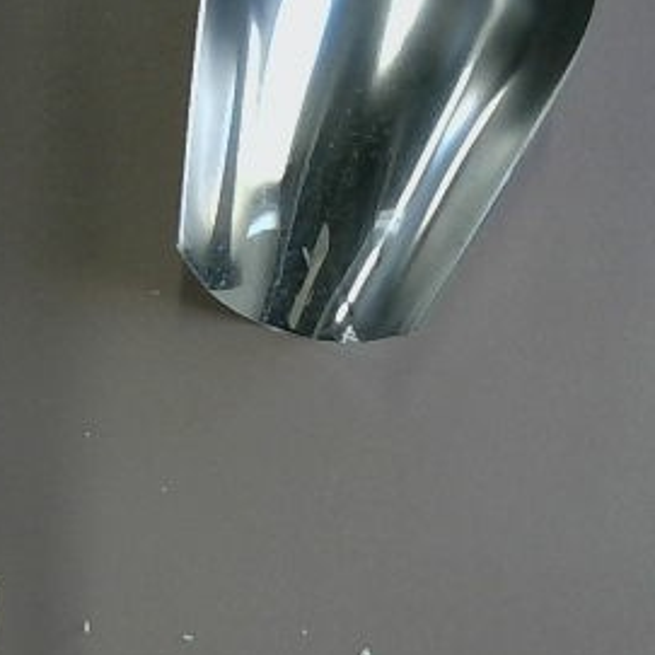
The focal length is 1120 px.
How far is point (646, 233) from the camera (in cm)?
32.2
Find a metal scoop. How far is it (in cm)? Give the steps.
Position in the image: (387, 68)
Opposite edges: (194, 40), (559, 86)
Size in pixels = √((559 − 194)² + (86 − 40)²) = 368 px
Actual size ≈ 9.5 cm
Distance from the camera = focal length × actual size ÷ size in pixels = 1120 × 9.5 ÷ 368 = 28.9 cm
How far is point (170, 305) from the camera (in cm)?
31.6
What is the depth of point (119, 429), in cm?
31.7
